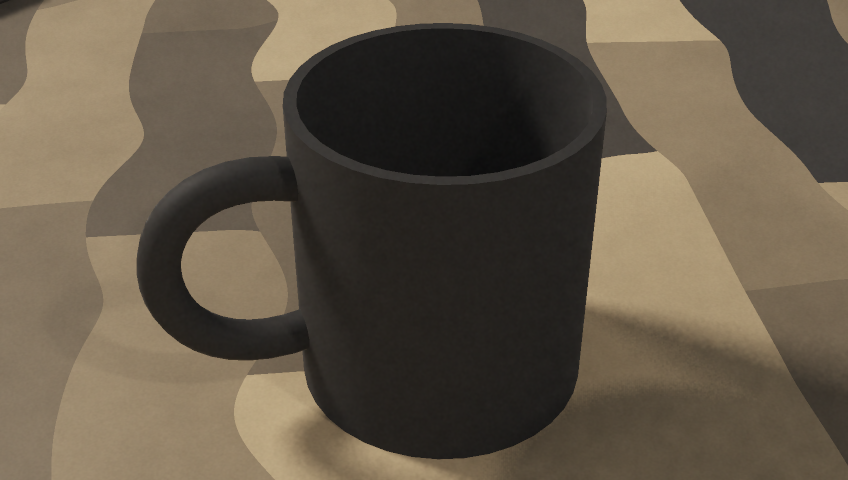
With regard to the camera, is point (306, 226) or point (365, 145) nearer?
point (306, 226)

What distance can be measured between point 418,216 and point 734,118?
0.205 m

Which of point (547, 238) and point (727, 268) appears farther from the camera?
point (727, 268)

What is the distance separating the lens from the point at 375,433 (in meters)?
0.279

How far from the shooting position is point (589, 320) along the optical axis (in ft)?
1.049

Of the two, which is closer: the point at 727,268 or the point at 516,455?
the point at 516,455

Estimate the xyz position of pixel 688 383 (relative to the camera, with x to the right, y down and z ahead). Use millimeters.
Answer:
(68, 37, 300)

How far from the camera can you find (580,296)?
0.275 m

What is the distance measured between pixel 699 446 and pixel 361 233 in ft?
0.334

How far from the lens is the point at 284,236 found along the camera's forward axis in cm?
35.1

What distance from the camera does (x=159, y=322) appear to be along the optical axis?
268mm

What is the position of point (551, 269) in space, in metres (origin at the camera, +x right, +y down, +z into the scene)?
(0.028, 0.006, 0.255)

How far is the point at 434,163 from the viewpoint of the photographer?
31.1 centimetres

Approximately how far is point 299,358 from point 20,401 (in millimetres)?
71

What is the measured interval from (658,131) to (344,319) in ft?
0.580

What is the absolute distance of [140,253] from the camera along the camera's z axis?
0.845 ft

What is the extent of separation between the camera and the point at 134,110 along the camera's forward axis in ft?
1.346
